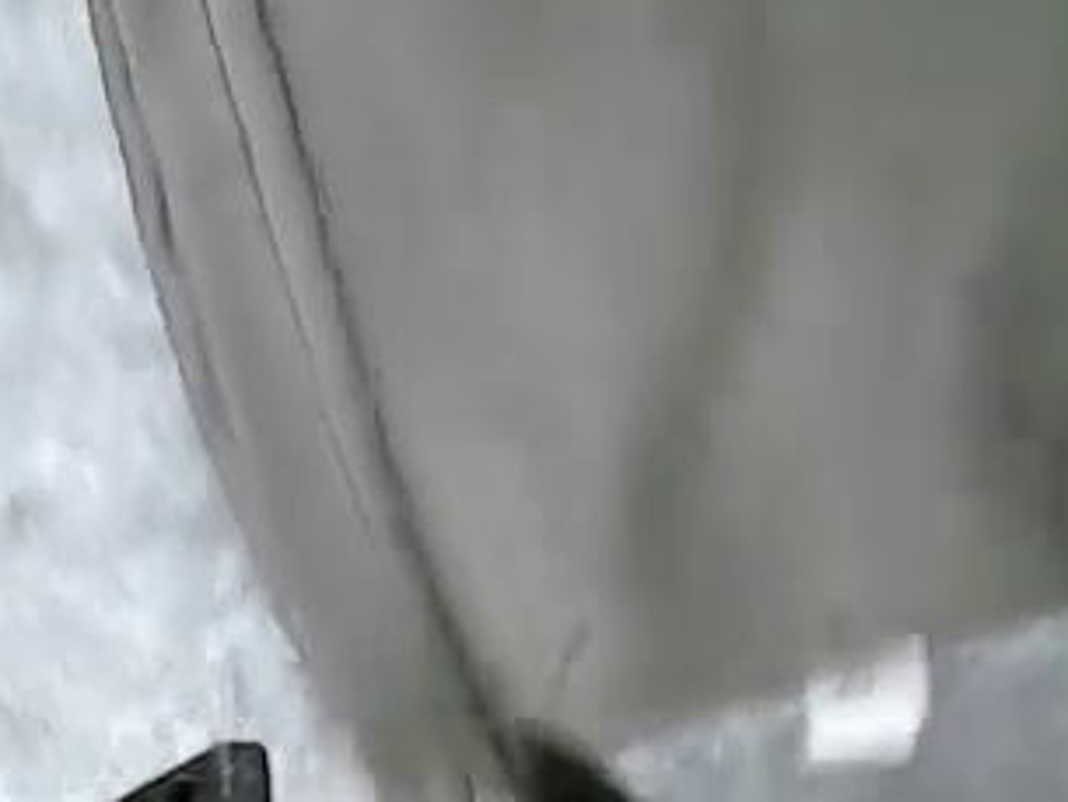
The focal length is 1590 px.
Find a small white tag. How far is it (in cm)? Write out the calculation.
Position in the image: (870, 709)
Edges: (803, 703), (926, 703)
Apparent size = 926 − 803 = 123 px
Actual size ≈ 1.8 cm
Depth = focal length × actual size ÷ apparent size = 1590 × 1.8 ÷ 123 = 23.3 cm
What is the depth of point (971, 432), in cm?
21.0
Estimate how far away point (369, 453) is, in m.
0.210
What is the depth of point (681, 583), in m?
0.209
